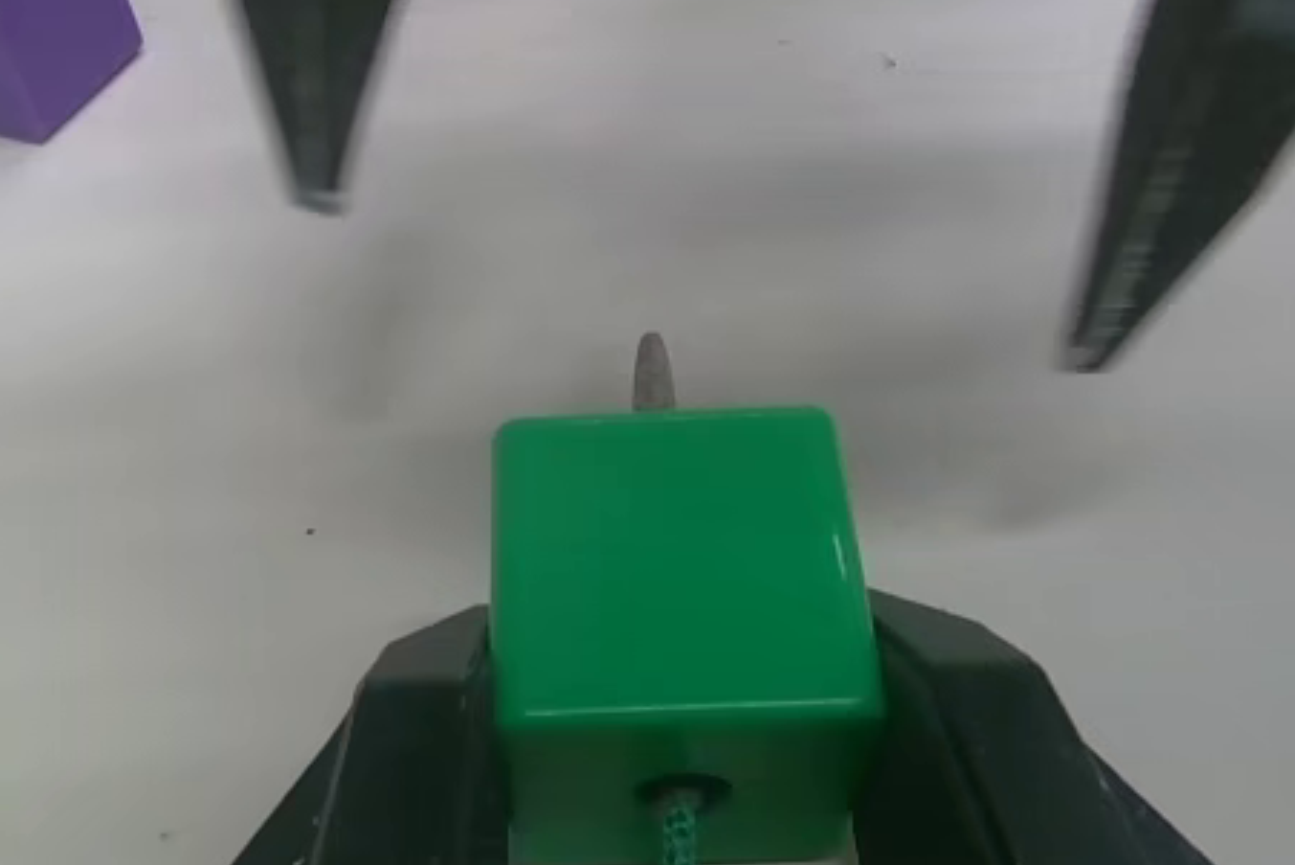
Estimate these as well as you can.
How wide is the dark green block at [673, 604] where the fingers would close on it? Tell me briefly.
The dark green block at [673, 604]: about 2.7 cm.
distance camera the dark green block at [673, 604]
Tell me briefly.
I'd say 8.1 cm.
